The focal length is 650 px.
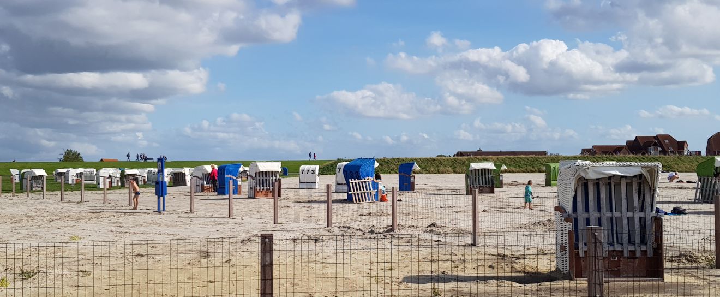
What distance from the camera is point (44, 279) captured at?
11.1m

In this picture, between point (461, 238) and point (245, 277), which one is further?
point (461, 238)

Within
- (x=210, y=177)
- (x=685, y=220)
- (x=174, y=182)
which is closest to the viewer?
(x=685, y=220)

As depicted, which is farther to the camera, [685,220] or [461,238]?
[685,220]

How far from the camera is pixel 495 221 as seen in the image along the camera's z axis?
66.0 feet

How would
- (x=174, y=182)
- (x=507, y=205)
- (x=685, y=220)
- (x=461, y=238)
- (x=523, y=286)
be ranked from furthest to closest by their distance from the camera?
(x=174, y=182) → (x=507, y=205) → (x=685, y=220) → (x=461, y=238) → (x=523, y=286)

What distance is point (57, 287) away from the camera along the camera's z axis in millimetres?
10344

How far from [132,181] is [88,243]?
11.3 meters

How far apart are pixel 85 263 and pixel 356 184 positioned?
18.7 metres

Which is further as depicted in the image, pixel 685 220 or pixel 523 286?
pixel 685 220

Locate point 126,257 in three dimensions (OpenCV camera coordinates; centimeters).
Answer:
(-476, 222, 1320)

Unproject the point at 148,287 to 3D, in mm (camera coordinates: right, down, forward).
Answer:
(-3326, 2179, 10180)

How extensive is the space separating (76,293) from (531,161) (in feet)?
242

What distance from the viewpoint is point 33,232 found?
18719 millimetres

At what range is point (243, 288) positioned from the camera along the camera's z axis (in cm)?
992

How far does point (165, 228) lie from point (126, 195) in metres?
20.9

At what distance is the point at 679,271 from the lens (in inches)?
453

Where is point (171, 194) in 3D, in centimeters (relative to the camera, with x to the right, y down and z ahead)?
(-1134, 277, 3903)

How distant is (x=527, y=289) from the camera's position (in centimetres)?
1000

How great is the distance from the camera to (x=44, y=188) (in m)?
36.3

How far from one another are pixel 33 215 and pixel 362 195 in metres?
13.8

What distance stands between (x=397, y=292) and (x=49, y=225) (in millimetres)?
14791

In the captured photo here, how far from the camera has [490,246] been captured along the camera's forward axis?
14.4 metres
